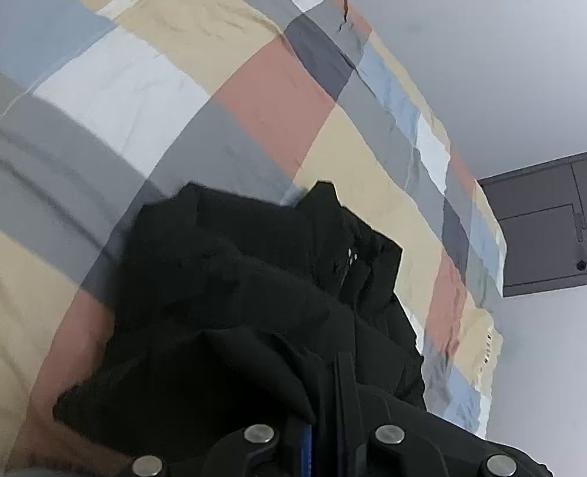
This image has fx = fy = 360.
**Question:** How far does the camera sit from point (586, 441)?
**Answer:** roughly 88.2 cm

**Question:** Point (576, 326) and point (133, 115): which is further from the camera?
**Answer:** point (576, 326)

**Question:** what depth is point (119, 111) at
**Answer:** roughly 34.2 cm

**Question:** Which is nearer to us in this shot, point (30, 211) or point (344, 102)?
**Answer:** point (30, 211)

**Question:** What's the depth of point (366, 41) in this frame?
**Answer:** roughly 77.3 cm

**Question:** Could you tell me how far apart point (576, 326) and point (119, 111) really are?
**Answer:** roughly 172.2 cm

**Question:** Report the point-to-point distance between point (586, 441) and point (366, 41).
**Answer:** roughly 158.1 cm

